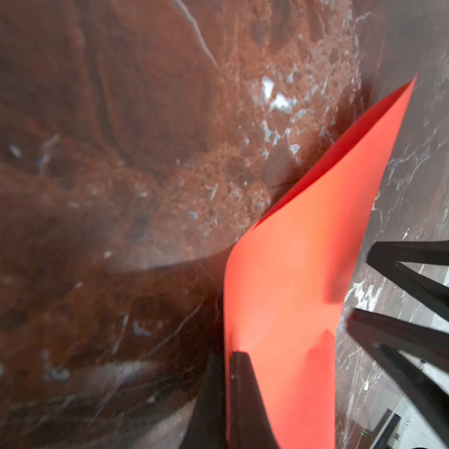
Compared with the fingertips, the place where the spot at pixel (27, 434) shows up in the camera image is lower.
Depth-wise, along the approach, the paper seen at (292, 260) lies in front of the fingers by 3 cm.
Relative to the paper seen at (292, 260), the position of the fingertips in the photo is lower.
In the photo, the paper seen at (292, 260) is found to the right of the gripper.
